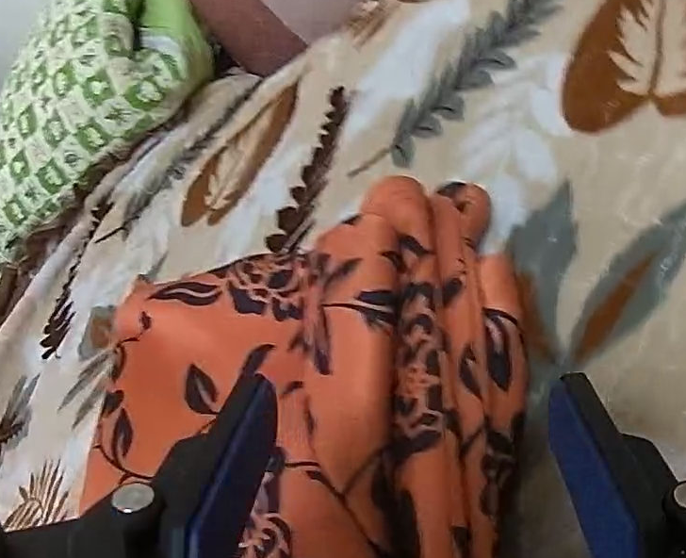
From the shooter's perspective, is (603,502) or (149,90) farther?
(149,90)

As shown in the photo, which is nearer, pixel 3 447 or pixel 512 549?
pixel 512 549

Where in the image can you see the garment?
(357,413)

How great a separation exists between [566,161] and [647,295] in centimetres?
8.7

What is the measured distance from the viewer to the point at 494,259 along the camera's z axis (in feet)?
0.738

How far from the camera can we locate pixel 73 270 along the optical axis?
644 mm

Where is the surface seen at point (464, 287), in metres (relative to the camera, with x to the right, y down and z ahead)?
(0.045, 0.003, 0.214)

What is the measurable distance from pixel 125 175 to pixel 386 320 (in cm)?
51.2

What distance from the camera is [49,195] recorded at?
0.656 meters

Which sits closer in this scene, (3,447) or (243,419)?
(243,419)

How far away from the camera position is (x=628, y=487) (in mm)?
75

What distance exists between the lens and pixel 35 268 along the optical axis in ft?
2.169

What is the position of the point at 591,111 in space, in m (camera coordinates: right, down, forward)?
(0.121, -0.081, 0.258)

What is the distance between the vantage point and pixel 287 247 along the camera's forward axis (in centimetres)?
37.6

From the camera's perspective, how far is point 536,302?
23.0 cm

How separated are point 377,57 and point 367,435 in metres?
0.339

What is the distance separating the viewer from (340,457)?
168 millimetres

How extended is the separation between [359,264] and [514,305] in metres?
0.060
